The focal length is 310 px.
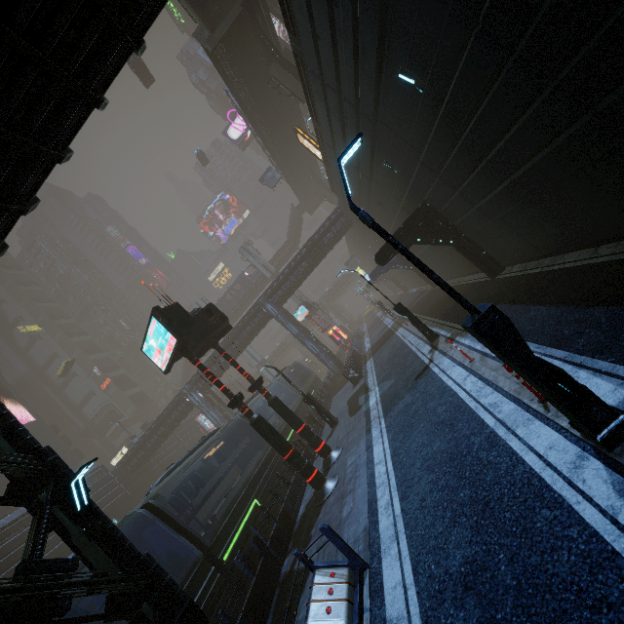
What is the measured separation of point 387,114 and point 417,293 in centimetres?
2354

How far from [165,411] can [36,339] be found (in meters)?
55.4

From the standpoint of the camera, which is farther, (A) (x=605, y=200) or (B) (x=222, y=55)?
(B) (x=222, y=55)

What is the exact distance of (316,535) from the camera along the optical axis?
385 inches

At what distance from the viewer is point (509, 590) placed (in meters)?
4.03

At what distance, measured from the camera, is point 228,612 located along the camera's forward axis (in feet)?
30.8

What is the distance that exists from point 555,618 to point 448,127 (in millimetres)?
10747

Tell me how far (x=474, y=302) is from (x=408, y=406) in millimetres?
6250

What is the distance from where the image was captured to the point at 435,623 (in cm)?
451

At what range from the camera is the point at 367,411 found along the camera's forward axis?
15.5 m

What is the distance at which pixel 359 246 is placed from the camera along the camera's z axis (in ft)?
148

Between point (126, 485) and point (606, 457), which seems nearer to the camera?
point (606, 457)

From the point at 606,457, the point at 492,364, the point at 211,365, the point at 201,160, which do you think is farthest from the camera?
the point at 201,160

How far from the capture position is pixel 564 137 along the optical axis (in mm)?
6812

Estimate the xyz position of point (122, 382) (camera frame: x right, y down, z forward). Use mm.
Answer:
(-43914, 16369, 72250)

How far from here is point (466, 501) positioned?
576 centimetres

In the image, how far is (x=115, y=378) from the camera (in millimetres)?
71750

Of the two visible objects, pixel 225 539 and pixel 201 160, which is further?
pixel 201 160

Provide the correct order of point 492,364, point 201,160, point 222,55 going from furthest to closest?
1. point 201,160
2. point 222,55
3. point 492,364

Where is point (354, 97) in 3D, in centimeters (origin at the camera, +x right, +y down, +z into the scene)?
(161, -815, 1183)

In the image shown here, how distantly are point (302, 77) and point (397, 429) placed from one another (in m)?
16.3

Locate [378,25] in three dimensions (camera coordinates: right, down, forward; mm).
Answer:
(1723, -7380, 8047)

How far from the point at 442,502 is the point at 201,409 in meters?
33.7
